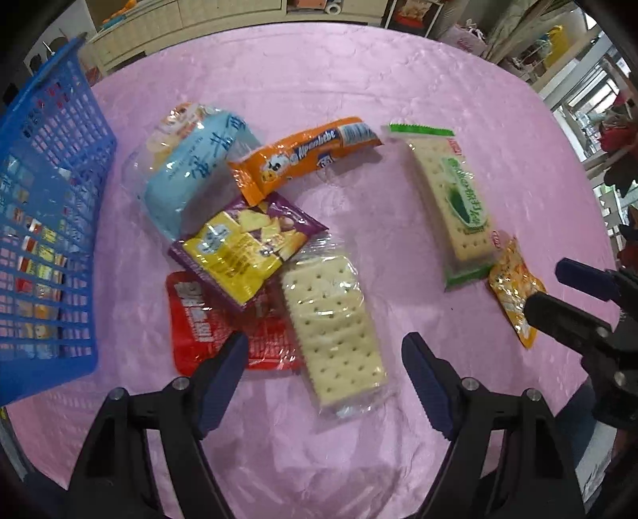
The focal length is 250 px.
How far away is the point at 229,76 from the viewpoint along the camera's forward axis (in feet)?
0.550

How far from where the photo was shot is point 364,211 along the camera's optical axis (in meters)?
0.151

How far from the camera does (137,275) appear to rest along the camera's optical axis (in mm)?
123

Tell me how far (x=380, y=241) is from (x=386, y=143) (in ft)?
0.267

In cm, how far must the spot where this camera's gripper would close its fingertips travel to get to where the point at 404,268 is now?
6.3

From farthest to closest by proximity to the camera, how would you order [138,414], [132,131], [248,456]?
[132,131] > [248,456] > [138,414]

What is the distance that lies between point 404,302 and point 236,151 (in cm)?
13.1

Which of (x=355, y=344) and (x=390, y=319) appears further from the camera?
(x=390, y=319)

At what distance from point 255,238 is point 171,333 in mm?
75

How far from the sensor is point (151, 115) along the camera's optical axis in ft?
0.493

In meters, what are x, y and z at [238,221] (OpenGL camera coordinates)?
(-0.043, 0.023, -0.118)

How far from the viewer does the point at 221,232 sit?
11.3 centimetres

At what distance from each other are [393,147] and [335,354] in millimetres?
151

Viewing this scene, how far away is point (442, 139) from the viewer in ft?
0.534

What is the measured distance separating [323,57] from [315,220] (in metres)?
0.198

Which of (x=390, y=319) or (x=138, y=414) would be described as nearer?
(x=138, y=414)

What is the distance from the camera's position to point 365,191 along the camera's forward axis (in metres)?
0.154

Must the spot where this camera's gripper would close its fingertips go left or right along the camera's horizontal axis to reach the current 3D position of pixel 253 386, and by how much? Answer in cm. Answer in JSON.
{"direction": "left", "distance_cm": 3.8}

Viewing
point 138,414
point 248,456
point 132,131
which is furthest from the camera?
point 132,131

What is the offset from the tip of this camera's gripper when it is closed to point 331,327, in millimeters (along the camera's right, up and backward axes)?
(5, 6, 13)

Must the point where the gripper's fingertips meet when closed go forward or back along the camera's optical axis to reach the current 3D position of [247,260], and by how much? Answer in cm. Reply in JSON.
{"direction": "back", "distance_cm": 1.9}

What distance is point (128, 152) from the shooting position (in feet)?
0.459

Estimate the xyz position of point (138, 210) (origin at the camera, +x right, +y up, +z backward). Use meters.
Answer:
(-0.128, 0.040, -0.131)

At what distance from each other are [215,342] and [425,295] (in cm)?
12.5

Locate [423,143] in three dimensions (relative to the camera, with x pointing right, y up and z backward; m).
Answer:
(0.077, 0.095, -0.158)

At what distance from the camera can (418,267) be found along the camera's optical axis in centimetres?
14.7

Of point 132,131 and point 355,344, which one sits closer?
point 355,344
